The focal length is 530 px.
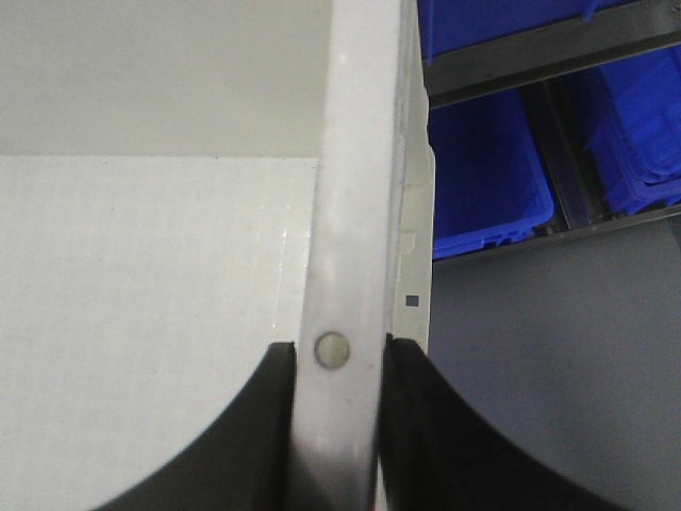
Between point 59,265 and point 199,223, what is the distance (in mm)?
99

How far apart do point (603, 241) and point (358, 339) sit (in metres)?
1.174

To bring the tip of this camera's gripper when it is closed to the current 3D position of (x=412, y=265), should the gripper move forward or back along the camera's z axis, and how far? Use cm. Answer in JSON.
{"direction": "forward", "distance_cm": 15.1}

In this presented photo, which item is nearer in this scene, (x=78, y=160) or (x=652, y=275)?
(x=78, y=160)

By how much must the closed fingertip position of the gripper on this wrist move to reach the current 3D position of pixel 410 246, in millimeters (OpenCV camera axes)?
(37, -26, 158)

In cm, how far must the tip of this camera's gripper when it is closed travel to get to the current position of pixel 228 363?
20.5

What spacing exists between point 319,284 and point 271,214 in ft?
0.776

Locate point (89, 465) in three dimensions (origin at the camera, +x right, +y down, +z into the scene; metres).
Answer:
(-0.153, 0.140, 0.326)

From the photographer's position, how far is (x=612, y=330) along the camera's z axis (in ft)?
3.562

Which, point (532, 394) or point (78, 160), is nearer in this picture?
point (78, 160)

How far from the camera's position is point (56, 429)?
0.335 meters

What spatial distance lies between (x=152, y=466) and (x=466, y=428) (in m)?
0.274

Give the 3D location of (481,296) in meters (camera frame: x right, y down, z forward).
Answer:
(0.306, 0.126, 1.134)

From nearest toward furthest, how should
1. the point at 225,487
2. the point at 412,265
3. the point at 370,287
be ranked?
the point at 225,487 → the point at 370,287 → the point at 412,265

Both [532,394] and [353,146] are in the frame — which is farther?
[532,394]

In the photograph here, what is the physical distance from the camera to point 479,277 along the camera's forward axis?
1.142 meters

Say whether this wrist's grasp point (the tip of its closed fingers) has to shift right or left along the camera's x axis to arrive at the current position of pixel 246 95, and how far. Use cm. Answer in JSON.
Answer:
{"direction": "left", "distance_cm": 4.4}

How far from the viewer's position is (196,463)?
0.226ft

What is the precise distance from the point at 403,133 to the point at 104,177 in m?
0.299

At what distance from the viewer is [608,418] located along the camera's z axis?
1.035m

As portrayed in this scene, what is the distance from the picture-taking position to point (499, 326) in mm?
1115

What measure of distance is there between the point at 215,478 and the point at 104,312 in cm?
29.7

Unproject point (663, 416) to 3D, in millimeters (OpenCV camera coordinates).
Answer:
(635, 351, 1036)

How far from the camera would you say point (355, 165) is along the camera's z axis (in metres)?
0.102

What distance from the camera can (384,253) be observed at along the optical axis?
0.096 metres

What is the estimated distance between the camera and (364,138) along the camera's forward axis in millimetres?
104

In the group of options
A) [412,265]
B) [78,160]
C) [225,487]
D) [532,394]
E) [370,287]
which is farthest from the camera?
[532,394]
